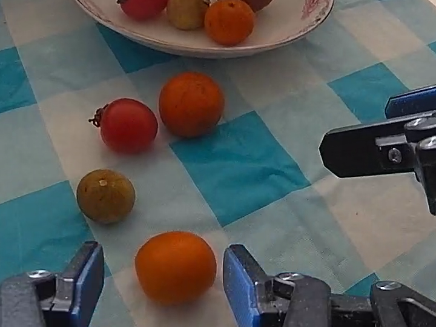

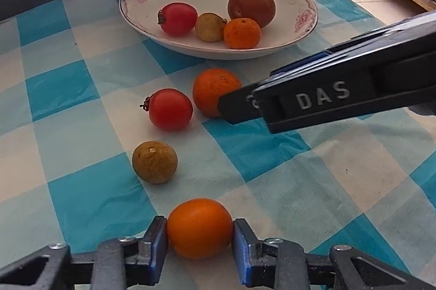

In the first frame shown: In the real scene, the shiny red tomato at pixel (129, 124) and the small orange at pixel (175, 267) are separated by 80 millimetres, point to point.
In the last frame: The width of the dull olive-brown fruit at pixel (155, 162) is 27 millimetres.
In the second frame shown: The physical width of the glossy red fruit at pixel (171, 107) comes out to 29 millimetres.
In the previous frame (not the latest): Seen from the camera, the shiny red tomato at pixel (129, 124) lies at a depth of 224 millimetres.
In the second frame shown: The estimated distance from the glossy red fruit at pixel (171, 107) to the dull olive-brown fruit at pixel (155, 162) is 43 millimetres.
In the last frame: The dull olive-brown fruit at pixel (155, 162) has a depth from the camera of 177 millimetres.
